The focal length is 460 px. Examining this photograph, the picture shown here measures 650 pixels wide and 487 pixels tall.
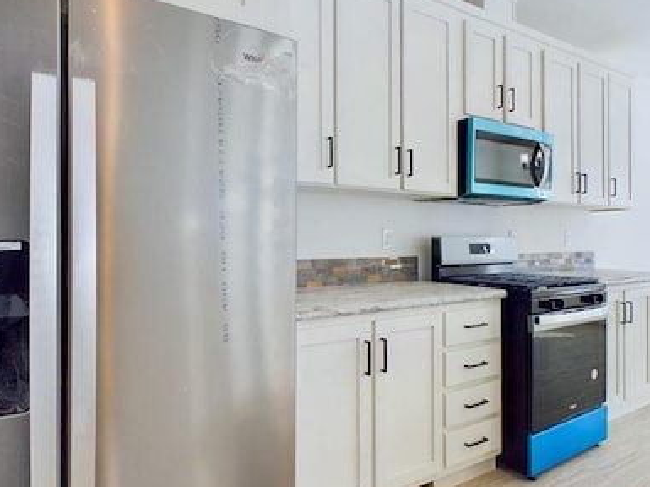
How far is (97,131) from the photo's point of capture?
3.11ft

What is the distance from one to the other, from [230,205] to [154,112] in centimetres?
28

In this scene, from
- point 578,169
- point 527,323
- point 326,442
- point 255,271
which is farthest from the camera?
point 578,169

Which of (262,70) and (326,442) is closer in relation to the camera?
(262,70)

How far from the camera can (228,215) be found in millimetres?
1136

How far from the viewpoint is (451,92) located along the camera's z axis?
2497 mm

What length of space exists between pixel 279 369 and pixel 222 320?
0.72ft

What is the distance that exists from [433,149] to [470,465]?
162 centimetres

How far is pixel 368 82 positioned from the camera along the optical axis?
218 cm

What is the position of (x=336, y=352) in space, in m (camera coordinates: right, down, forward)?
(0.04, 0.43, 1.82)

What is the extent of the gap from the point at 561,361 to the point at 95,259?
92.4 inches

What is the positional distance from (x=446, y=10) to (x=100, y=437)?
249 centimetres

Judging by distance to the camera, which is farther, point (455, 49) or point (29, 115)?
point (455, 49)

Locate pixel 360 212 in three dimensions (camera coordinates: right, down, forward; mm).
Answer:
(196, -180, 2602)

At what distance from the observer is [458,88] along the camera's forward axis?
2527mm

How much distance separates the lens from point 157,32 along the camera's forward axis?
1.03 metres

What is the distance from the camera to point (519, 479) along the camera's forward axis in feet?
7.77

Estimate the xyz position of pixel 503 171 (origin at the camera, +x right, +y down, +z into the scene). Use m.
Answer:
(1.03, -0.42, 2.67)

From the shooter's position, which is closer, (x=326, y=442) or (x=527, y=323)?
(x=326, y=442)

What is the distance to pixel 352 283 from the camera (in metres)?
2.55

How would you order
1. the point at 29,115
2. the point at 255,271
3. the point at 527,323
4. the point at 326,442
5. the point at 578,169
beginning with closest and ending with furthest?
the point at 29,115, the point at 255,271, the point at 326,442, the point at 527,323, the point at 578,169

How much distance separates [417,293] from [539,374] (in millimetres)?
753

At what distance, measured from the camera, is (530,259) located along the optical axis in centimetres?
354
